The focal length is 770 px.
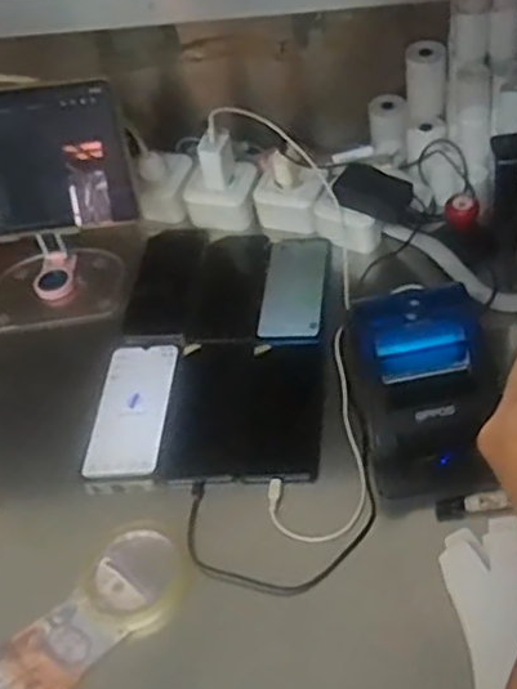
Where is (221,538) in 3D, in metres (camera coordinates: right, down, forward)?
(-0.030, 0.173, 0.719)

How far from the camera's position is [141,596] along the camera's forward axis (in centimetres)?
70.2

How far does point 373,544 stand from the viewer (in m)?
0.696

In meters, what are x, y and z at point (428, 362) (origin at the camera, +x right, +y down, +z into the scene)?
(0.160, 0.017, 0.711)

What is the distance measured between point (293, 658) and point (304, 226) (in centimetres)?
50.1

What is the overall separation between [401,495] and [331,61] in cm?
55.8

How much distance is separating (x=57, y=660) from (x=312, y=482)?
0.842ft

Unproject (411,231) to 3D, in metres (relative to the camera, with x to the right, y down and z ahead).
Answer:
(0.184, -0.136, 0.900)

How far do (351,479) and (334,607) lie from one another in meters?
0.119

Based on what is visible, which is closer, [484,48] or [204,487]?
[204,487]

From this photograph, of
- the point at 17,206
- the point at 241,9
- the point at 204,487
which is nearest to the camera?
the point at 241,9

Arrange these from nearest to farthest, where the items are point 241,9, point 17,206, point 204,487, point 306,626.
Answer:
point 241,9 < point 306,626 < point 204,487 < point 17,206

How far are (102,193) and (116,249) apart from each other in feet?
0.279

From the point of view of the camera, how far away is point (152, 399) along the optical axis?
2.742 ft

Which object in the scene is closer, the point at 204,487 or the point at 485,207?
the point at 204,487

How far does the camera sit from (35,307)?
1035 mm

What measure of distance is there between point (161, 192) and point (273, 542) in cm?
46.2

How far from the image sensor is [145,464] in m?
0.789

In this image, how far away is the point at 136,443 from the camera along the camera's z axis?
31.78 inches

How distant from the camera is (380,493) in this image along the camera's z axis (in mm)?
723

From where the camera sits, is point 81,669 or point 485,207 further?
point 485,207

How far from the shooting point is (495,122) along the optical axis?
84.5 centimetres

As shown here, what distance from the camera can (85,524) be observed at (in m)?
0.882
